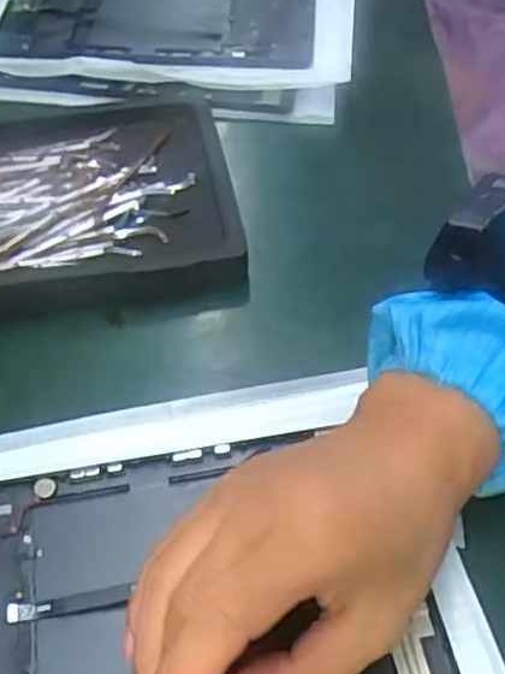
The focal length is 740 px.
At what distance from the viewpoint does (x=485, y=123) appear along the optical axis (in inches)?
39.42

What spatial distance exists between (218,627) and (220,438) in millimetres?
144

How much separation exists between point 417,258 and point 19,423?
0.238 meters

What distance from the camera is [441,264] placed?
315 millimetres

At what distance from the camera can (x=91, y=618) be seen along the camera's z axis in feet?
0.992

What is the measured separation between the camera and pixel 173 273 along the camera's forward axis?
0.411m

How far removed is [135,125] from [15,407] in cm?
21.3

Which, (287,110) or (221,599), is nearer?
(221,599)

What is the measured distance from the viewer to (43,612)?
0.304 m

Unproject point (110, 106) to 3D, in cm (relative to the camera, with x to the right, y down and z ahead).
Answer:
(-9.5, -15.2, 50.6)

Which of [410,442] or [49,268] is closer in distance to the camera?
[410,442]

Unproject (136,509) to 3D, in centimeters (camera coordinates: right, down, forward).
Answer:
(-5.4, 8.1, 33.7)

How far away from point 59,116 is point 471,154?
26.88 inches

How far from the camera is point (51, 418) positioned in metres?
0.372

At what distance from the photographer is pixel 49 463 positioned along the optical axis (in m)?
0.346

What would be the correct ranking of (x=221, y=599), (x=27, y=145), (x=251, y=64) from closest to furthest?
(x=221, y=599), (x=27, y=145), (x=251, y=64)

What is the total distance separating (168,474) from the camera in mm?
347

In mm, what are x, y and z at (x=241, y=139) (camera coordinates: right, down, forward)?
(-8, -132, 509)

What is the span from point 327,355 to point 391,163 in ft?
0.558

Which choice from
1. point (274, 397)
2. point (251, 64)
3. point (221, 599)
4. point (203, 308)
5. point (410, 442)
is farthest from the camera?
point (251, 64)

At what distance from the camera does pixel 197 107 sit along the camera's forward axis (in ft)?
1.687

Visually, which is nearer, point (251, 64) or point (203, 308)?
point (203, 308)

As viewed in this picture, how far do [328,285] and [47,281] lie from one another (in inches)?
6.15
